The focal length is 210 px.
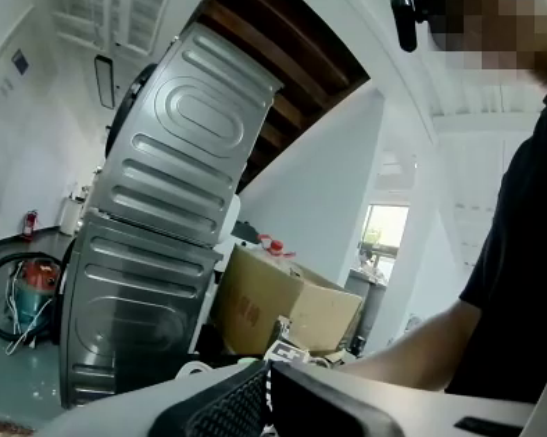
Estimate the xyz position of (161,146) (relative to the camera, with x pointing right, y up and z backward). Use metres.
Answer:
(-0.378, 0.260, -0.671)

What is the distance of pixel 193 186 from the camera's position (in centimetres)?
74.6

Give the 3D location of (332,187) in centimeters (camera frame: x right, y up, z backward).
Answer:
(43.9, 23.5, -156.4)

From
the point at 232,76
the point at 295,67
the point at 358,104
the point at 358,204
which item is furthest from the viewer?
the point at 358,104

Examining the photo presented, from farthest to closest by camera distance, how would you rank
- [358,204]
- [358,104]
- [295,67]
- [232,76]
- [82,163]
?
1. [82,163]
2. [358,104]
3. [295,67]
4. [358,204]
5. [232,76]

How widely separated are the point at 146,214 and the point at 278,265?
605mm

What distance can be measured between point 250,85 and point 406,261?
1.813 metres

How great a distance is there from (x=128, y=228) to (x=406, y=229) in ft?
6.955

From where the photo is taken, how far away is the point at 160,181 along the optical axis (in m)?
0.674

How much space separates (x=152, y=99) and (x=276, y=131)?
1.513 m

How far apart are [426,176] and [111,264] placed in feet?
8.169

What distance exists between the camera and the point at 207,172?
2.548 ft

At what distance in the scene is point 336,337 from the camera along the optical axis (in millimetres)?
953

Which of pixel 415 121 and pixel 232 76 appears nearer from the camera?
pixel 232 76

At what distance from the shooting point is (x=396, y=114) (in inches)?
62.92

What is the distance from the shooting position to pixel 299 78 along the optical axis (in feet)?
5.121

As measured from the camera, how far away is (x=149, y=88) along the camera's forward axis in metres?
0.634

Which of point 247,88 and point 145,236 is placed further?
point 247,88

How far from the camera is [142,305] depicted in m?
0.637

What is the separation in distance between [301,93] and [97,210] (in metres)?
1.682

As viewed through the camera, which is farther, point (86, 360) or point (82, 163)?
point (82, 163)

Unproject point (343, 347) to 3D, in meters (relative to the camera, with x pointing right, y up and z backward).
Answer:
(0.413, -0.725, -1.022)

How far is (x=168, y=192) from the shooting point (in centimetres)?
69.3
